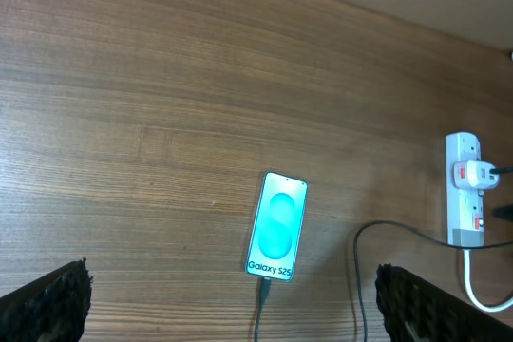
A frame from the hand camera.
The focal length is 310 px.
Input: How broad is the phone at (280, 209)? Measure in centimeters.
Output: about 6.9 centimeters
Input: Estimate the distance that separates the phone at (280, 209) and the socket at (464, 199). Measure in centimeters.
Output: about 34.2 centimeters
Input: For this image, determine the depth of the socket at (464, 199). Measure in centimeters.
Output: about 53.1 centimeters
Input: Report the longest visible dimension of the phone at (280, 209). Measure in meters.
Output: about 0.145 meters
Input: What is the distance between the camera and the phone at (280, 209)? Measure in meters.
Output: about 0.445 meters
